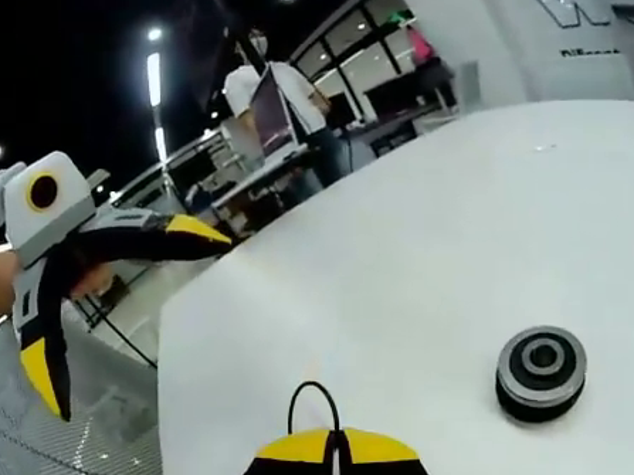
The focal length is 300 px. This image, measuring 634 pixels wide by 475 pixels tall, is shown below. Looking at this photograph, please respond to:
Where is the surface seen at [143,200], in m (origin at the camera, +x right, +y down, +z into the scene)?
(-2.648, -0.644, 4.043)

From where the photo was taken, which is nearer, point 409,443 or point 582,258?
point 409,443

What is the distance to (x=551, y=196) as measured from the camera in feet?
0.736

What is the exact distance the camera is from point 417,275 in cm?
22.1

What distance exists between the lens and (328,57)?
3443 millimetres

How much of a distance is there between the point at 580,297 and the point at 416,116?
2084 millimetres

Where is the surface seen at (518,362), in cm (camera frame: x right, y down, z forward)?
(8.3, 4.9, 9.5)

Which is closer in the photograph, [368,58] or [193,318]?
[193,318]

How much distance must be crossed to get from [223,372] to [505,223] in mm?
277

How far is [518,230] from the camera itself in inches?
8.13

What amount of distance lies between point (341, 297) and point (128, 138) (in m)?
4.319

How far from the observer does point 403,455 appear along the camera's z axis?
2.65 inches

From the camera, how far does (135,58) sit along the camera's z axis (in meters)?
2.114

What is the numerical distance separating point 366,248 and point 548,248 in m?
0.181

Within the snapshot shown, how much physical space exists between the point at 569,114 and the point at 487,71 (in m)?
1.509

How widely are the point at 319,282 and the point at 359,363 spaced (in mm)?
129

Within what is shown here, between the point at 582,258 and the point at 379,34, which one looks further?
the point at 379,34

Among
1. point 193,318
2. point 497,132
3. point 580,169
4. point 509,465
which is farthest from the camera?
point 497,132

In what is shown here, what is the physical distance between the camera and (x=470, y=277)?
0.189 m

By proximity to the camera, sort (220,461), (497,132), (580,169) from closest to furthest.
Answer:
(220,461), (580,169), (497,132)

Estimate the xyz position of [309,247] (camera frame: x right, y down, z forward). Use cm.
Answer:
(-0.9, 1.3, 39.6)

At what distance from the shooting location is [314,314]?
0.243m

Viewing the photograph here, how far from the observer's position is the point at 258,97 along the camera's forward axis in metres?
0.781
